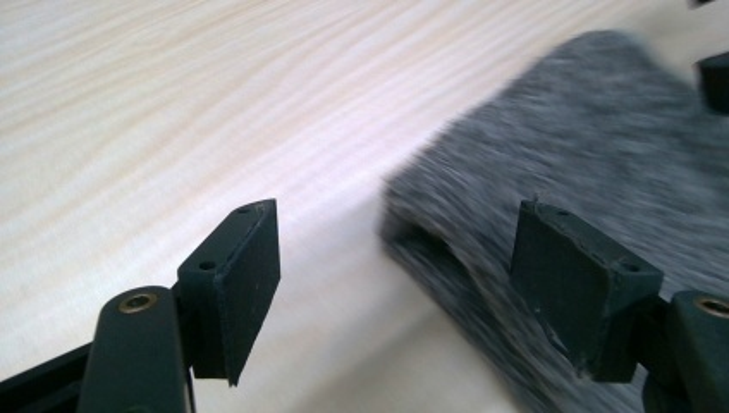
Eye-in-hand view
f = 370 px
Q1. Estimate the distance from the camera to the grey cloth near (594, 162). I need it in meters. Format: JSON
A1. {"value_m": 0.167}

